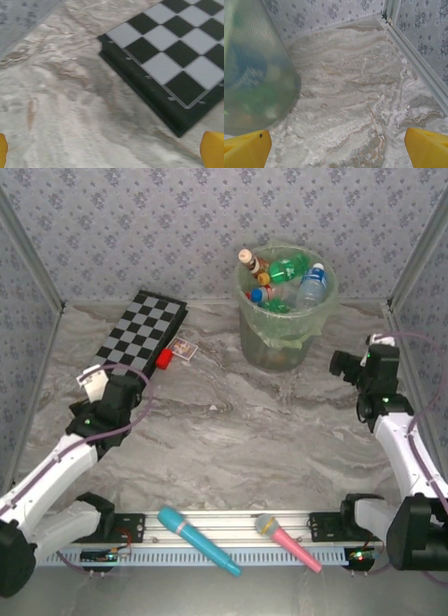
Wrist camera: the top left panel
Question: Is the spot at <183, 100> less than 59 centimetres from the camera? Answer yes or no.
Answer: yes

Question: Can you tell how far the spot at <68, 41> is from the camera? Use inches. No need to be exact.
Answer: 14 inches

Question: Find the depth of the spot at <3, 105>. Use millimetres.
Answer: 279 millimetres

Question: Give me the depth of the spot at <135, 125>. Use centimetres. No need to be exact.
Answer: 27 centimetres

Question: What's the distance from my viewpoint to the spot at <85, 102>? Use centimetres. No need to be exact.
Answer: 28 centimetres

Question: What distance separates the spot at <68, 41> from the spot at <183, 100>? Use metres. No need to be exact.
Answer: 0.22 metres

